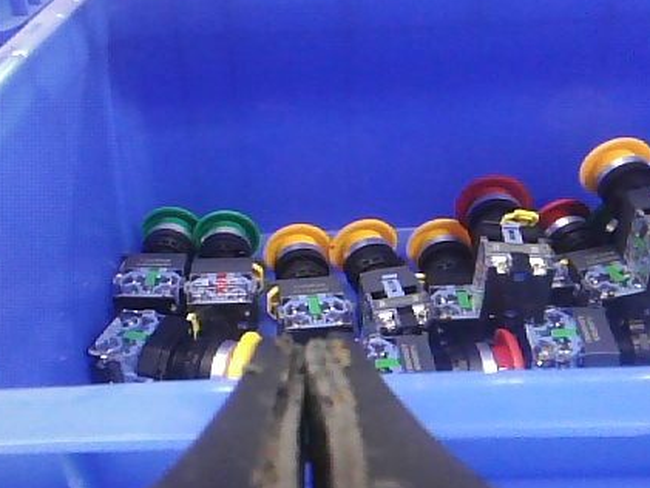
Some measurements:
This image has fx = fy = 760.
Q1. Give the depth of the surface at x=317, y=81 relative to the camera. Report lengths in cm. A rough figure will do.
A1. 41

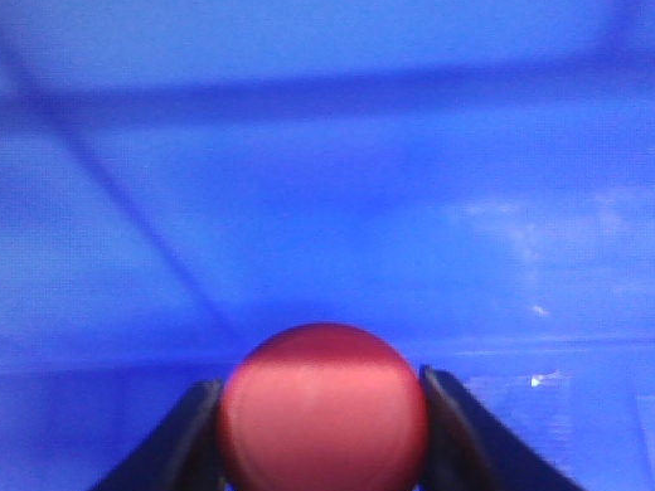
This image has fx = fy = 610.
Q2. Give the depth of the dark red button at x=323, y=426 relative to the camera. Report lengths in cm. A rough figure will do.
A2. 10

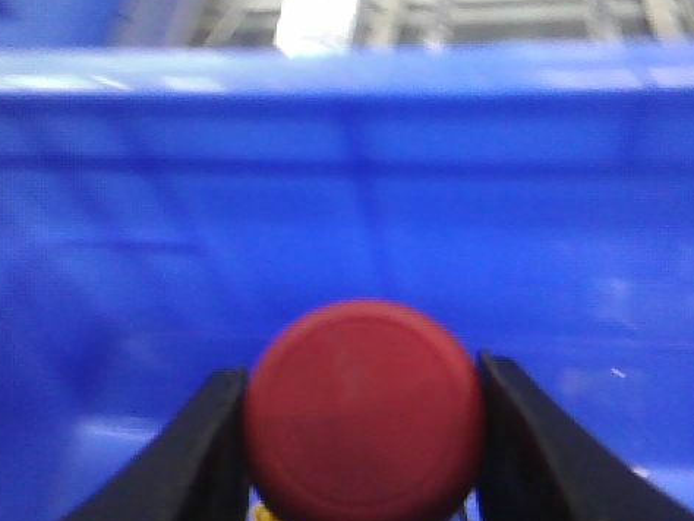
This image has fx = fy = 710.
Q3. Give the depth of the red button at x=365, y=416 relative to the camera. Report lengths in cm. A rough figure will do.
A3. 10

